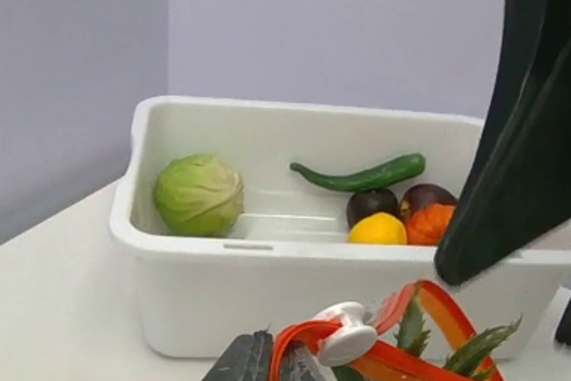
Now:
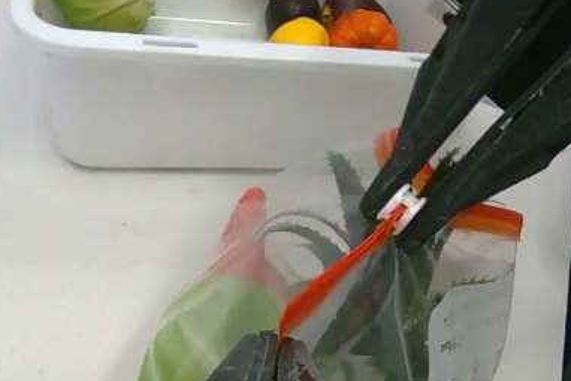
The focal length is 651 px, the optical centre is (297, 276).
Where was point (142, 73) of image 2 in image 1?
[222, 274]
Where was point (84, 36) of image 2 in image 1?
[171, 242]
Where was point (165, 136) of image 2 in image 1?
[243, 329]
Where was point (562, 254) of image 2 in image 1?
out of view
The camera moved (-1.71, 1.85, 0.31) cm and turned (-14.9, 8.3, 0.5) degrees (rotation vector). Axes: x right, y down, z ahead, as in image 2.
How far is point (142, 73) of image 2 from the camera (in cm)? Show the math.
In image 1: (222, 274)
Lens distortion: small
Corrected for the turn = (222, 274) rotated by (14.9, -8.3, -0.5) degrees = (118, 99)
Disparity in y = 99 - 73 = 26 px
Pixels from centre = 99 - 276 = -177 px
Depth = (focal length * move down - pixels from centre * move ahead) / disparity = (651 * 1.85 - (-177) * 0.31) / 26 = (1204.35 - (-54.87)) / 26 = 1259.22 / 26 = 48.4 cm
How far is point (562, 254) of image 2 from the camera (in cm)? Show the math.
In image 1: out of view, so can't triangulate
Depth ≈ 63.5 cm
